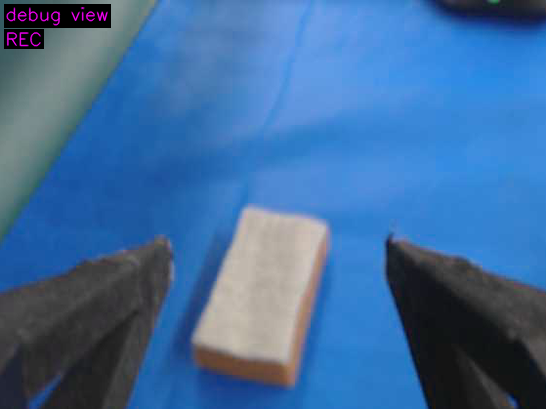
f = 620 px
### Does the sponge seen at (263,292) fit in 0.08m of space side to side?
Yes

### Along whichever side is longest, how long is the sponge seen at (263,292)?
0.100m

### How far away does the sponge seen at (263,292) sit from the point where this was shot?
0.339m

